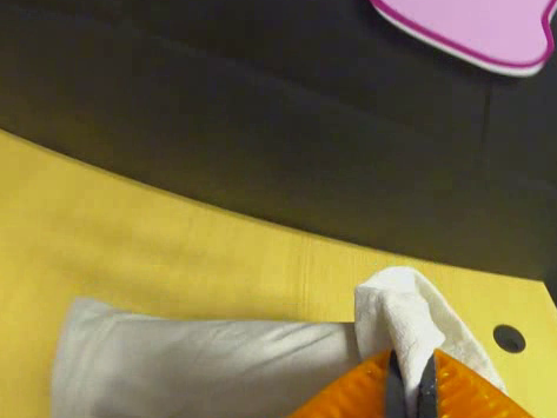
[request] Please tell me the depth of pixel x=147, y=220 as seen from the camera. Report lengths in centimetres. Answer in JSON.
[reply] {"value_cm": 45.7}
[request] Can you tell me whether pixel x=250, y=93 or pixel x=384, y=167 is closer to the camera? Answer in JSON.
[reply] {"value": "pixel x=250, y=93"}
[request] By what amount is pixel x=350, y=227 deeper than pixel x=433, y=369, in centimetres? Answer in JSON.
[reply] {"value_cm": 34.2}
